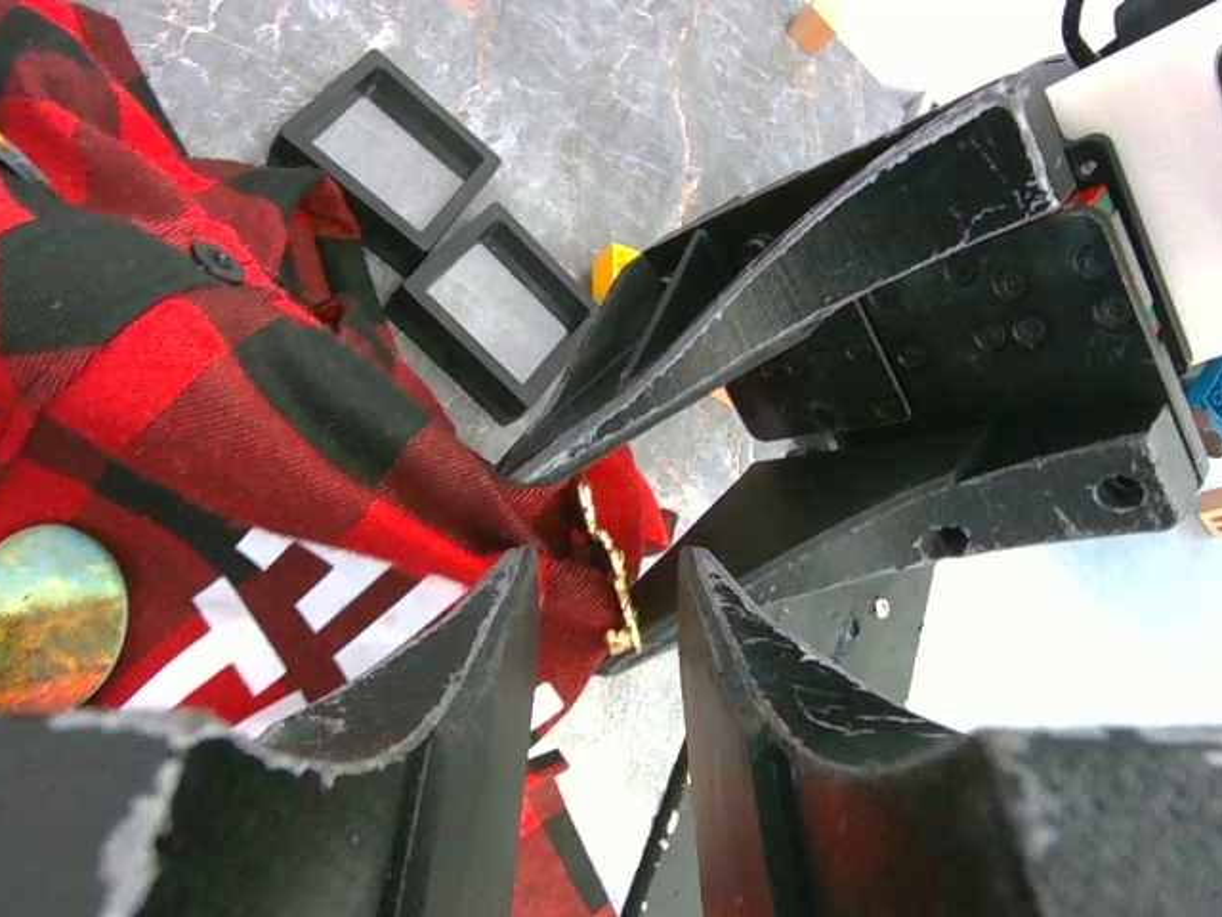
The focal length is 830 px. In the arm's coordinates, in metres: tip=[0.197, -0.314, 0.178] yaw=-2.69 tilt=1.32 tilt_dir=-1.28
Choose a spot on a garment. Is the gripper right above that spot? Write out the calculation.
Garment: pixel (96, 354)
Spot straight below the gripper: (356, 675)
Offset right in the image ≈ -0.087 m
Offset up in the image ≈ 0.039 m
Image right, in the arm's axes = (cos(yaw), sin(yaw)) = (cos(-2.69), sin(-2.69)) = (-0.900, -0.436)
Image up, in the arm's axes = (-sin(yaw), cos(yaw)) = (0.436, -0.900)
Move = offset right · image right + offset up · image up = -0.087 · (-0.900, -0.436) + 0.039 · (0.436, -0.900) = (0.095, 0.003) m
Goal = tip + move = (0.197, -0.314) + (0.095, 0.003) = (0.292, -0.311) m
Distance to move = √(0.095² + 0.003²) = 0.095 m
Lined up (within 0.02 m)? 0.095 ≥ 0.02, so no
